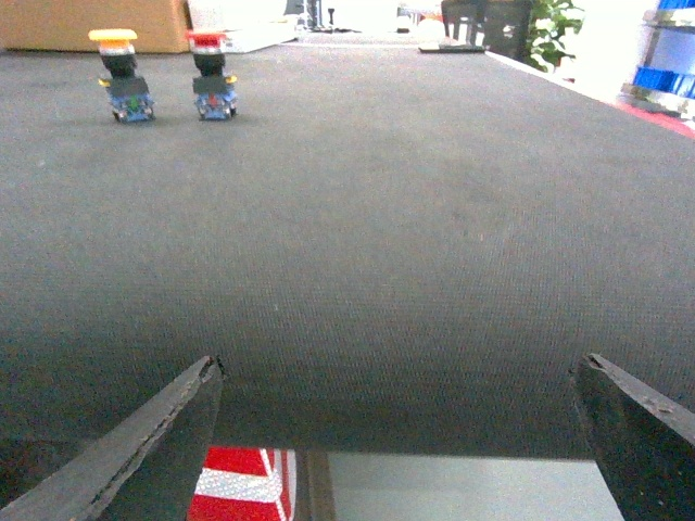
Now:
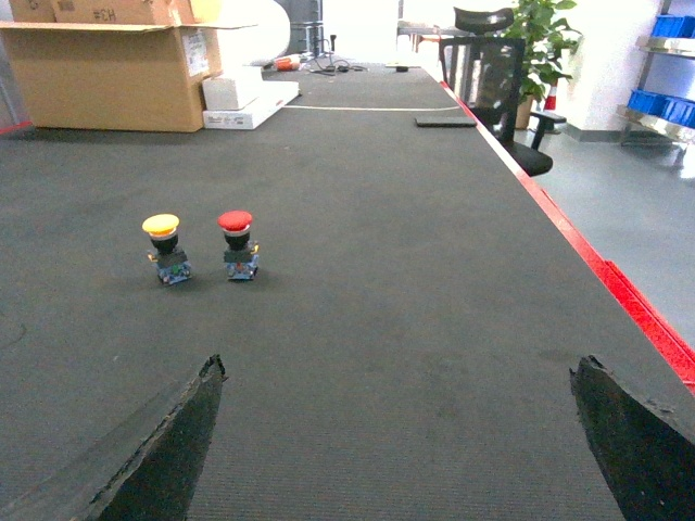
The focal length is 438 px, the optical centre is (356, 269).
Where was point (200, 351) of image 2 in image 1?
[154, 158]
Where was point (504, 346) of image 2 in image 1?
[545, 157]
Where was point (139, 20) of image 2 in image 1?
out of view
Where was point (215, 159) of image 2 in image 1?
hidden
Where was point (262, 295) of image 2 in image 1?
[239, 127]
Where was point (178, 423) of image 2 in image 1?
on the gripper
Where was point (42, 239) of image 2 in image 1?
out of view
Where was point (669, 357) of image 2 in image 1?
out of view
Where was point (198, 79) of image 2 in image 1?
out of view
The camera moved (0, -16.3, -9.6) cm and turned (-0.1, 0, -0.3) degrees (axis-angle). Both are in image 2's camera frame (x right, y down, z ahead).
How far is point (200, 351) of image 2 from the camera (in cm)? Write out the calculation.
In image 1: (154, 158)
Lens distortion: small
Without the rotation = (154, 158) rotated by (0.1, 0, 0.3) degrees = (154, 156)
Parallax in y = 156 - 351 = -195 px
Pixels from centre = 156 - 269 = -113 px
Depth = (focal length * move down - pixels from centre * move ahead) / parallax = (438 * (-16.3) - (-113) * (-9.6)) / (-195) = (-7139.4 - 1084.8) / (-195) = -8224.2 / (-195) = 42.2 cm
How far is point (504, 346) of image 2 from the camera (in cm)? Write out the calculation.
In image 1: (545, 157)
Lens distortion: small
Without the rotation = (545, 157) rotated by (0.1, 0, 0.3) degrees = (546, 157)
Parallax in y = 157 - 346 = -189 px
Pixels from centre = 157 - 269 = -112 px
Depth = (focal length * move down - pixels from centre * move ahead) / parallax = (438 * (-16.3) - (-112) * (-9.6)) / (-189) = (-7139.4 - 1075.2) / (-189) = -8214.6 / (-189) = 43.5 cm
